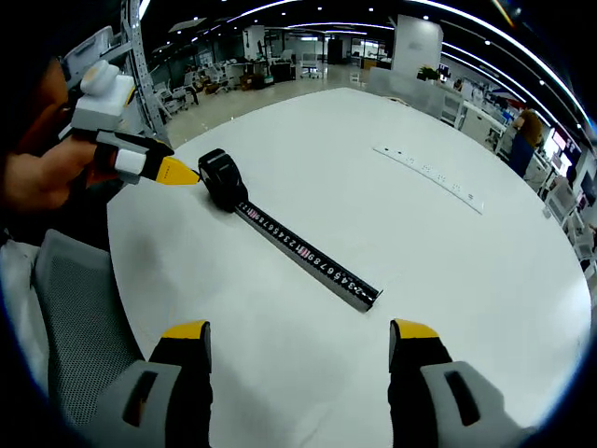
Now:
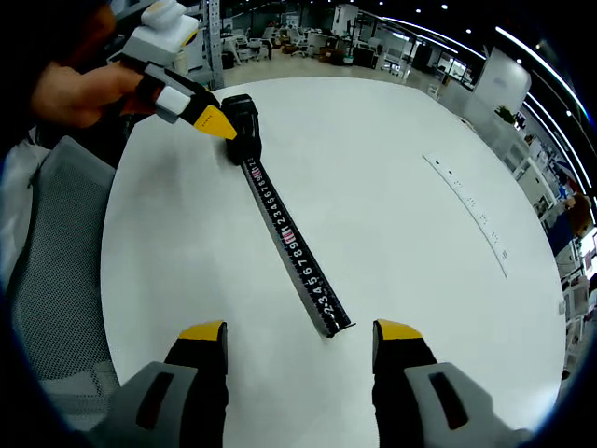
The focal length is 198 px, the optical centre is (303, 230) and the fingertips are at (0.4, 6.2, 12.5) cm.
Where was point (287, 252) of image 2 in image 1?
[309, 263]
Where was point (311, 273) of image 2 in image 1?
[334, 271]
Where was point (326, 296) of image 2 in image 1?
[352, 282]
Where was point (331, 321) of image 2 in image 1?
[365, 298]
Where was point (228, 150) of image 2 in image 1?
[214, 201]
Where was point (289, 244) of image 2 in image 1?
[307, 257]
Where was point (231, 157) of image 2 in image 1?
[222, 206]
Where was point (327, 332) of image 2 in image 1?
[367, 306]
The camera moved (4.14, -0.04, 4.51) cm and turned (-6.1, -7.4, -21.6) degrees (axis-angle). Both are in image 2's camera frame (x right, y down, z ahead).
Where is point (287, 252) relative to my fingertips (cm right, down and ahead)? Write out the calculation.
In image 1: (309, 263)
Lens distortion: small
With the camera's turn undone = (309, 263) rotated by (6.1, 7.4, 21.6) degrees = (325, 247)
Shift in x = 325 - 287 = 38 px
Pixels from centre = 325 - 303 = 22 px
Depth = (focal length * move right - pixels from centre * move ahead) / shift = (198 * 4.14 - 22 * 4.51) / 38 = (819.72 - 99.22) / 38 = 720.5 / 38 = 19.0 cm
Right of the camera = (x - centre x) * depth / focal length = (287 - 303) * 19.0 / 198 = -1.5 cm
Down from the camera = (y - centre y) * depth / focal length = (252 - 230) * 19.0 / 198 = 2.1 cm
From the fingertips = (right, down, depth) - fingertips = (-1.5, 2.1, 19.0) - (0.4, 6.2, 12.5) = (-1.9, -4.1, 6.5) cm
Between the fingers? no
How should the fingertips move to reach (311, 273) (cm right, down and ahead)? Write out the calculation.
In image 1: (334, 271)
Lens distortion: small
With the camera's turn undone = (334, 271) rotated by (6.1, 7.4, 21.6) degrees = (346, 264)
Shift in x = 346 - 311 = 35 px
Pixels from centre = 346 - 303 = 43 px
Depth = (focal length * move right - pixels from centre * move ahead) / shift = (198 * 4.14 - 43 * 4.51) / 35 = (819.72 - 193.93) / 35 = 625.79 / 35 = 17.9 cm
Right of the camera = (x - centre x) * depth / focal length = (311 - 303) * 17.9 / 198 = 0.7 cm
Down from the camera = (y - centre y) * depth / focal length = (273 - 230) * 17.9 / 198 = 3.9 cm
From the fingertips = (right, down, depth) - fingertips = (0.7, 3.9, 17.9) - (0.4, 6.2, 12.5) = (0.3, -2.3, 5.4) cm
Between the fingers? no
